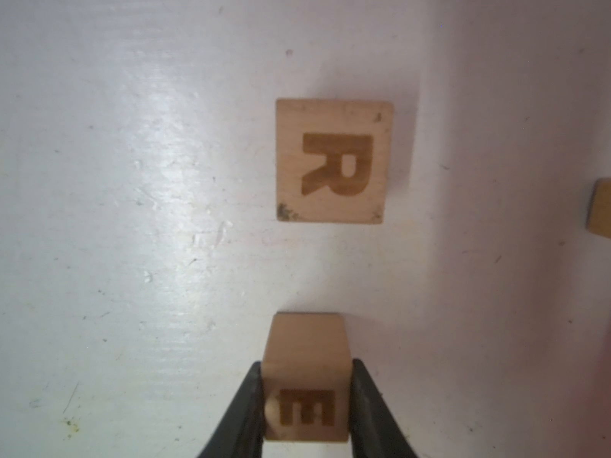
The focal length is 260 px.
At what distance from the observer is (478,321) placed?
113mm

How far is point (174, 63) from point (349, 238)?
87mm

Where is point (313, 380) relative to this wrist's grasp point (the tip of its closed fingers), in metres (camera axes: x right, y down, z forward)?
(0.000, -0.005, -0.013)

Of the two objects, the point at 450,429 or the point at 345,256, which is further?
the point at 450,429

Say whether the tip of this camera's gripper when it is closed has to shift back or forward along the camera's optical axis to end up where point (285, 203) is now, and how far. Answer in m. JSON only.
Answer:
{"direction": "back", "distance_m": 0.024}

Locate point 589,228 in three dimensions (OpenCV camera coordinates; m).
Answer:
(0.113, 0.000, 0.099)

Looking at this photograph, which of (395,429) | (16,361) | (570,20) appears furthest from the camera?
(16,361)

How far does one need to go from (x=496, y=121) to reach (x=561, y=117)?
0.080 feet

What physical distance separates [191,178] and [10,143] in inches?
2.61

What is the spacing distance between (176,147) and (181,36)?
0.03 metres

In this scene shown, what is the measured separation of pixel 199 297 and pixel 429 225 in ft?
0.33

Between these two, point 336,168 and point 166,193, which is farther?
point 166,193

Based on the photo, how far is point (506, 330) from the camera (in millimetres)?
114

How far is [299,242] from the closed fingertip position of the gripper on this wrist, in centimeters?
4.7

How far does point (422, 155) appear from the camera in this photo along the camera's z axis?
0.10 metres

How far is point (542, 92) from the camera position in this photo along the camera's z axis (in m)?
0.09

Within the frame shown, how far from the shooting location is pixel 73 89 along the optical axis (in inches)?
3.63

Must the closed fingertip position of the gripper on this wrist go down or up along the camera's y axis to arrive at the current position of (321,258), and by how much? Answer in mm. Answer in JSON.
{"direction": "up", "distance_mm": 39}

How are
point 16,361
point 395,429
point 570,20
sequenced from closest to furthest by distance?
point 395,429 → point 570,20 → point 16,361

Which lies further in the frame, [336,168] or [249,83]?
[249,83]

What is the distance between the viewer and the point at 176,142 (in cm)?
9.6

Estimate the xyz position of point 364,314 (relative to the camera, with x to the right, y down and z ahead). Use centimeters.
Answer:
(2.6, 3.5, 11.3)

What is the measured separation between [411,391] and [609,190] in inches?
4.33

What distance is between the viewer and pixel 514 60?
0.09 m

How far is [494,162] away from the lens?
9.7cm

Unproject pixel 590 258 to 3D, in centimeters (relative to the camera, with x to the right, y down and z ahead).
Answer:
(12.0, 1.2, 10.5)

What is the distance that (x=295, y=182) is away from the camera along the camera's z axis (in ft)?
0.23
